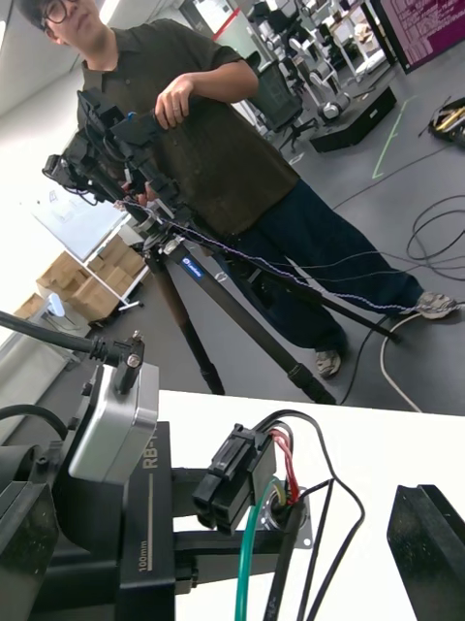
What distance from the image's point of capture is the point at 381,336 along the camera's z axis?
1.639m

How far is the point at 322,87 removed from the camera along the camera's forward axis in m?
3.728

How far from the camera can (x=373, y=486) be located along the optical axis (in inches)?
18.08

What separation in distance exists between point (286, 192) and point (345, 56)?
12.579 ft

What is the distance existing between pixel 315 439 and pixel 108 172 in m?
0.687

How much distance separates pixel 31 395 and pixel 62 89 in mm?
4063

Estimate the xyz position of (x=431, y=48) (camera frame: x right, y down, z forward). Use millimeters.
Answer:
(710, -915, 1307)

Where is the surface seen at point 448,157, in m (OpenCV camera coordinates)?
(1.329, -0.925, 2.266)

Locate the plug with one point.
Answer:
[237,470]

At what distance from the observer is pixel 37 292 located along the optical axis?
4.586 meters

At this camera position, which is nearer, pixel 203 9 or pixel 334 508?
pixel 334 508

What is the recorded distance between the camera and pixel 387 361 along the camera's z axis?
59.89 inches

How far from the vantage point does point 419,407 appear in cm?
129.2

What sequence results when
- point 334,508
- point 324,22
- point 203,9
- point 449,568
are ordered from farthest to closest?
point 203,9 > point 324,22 > point 334,508 > point 449,568

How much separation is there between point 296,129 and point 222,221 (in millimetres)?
3689

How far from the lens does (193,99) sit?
1.036 metres

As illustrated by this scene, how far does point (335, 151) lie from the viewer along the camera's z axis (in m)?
3.666

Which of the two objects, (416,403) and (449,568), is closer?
(449,568)
